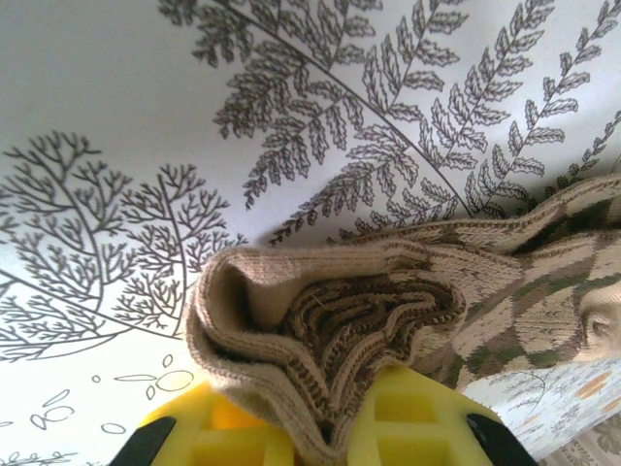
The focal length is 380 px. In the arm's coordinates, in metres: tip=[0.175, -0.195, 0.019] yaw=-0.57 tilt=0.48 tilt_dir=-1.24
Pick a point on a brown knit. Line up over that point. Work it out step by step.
Brown knit: pixel (462, 301)
Where the gripper would land: (301, 330)
Error right in the image ~ 0.039 m
Error up in the image ~ 0.010 m
Image right, in the arm's axes = (cos(yaw), sin(yaw)) = (cos(-0.57), sin(-0.57)) = (0.842, -0.540)
Image up, in the arm's axes = (-sin(yaw), cos(yaw)) = (0.540, 0.842)
Move = error right * image right + error up * image up = 0.039 * (0.842, -0.540) + 0.010 * (0.540, 0.842) = (0.038, -0.013) m
Target = tip + move = (0.175, -0.195) + (0.038, -0.013) = (0.213, -0.208) m
Length of the move = sqrt(0.038**2 + (-0.013)**2) = 0.040 m
Lined up to begin with (within 0.02 m)? 0.040 >= 0.02, so no
